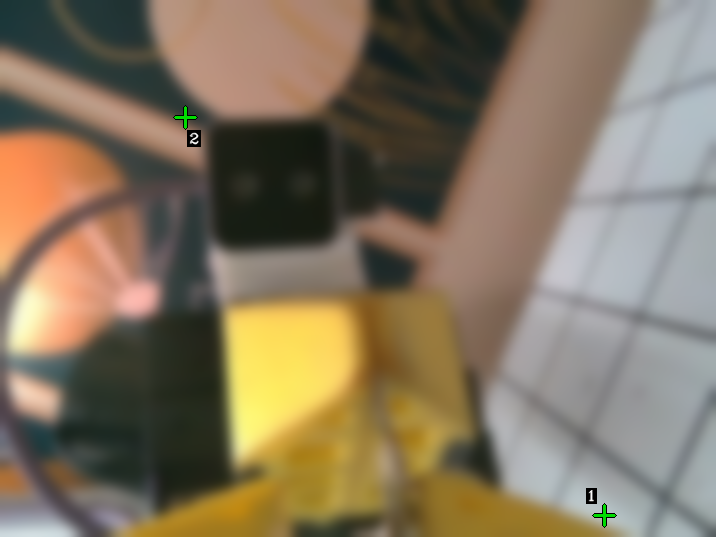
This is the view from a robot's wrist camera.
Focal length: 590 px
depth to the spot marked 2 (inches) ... 26.5
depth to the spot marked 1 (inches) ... 15.3
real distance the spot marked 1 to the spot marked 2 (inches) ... 22.5
